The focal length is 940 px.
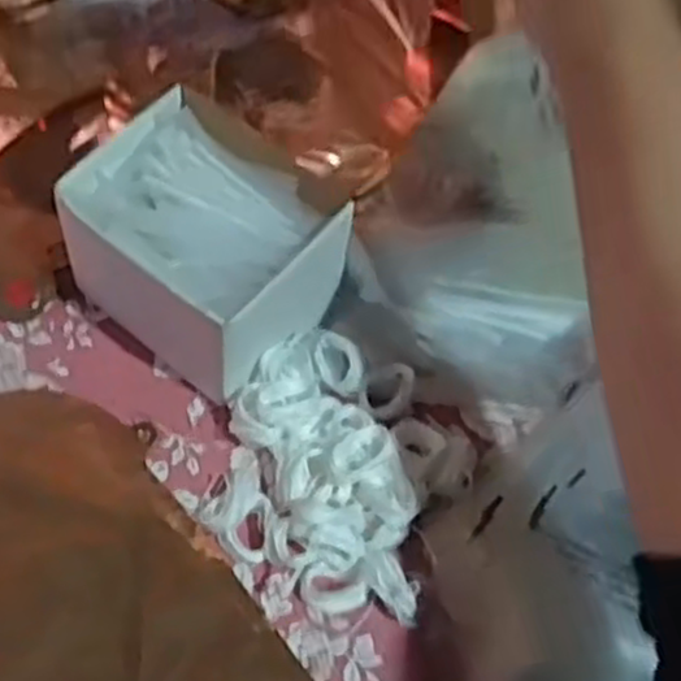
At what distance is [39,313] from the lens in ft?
1.654

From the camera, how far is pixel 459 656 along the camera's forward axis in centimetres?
43.0

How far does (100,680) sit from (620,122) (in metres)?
0.290

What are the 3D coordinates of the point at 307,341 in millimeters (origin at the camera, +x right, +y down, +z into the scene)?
(-18, 2, 507)

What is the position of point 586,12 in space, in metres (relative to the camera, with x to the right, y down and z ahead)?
(0.080, -0.108, 0.375)

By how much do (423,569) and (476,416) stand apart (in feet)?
0.313

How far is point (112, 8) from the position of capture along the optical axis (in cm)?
67.5

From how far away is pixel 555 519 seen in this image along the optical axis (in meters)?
0.478

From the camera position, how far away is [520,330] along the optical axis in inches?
21.44

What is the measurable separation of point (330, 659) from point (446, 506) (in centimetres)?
9.9

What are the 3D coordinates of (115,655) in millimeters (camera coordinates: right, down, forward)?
(-97, 138, 390)

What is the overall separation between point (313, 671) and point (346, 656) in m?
0.017

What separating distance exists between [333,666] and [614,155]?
230 millimetres

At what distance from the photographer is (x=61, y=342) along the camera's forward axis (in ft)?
1.631

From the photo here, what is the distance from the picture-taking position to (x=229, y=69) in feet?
2.103

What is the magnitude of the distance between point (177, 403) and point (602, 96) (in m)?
0.233

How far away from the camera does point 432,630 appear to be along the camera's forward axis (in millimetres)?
434

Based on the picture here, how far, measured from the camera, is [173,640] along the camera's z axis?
1.316 feet
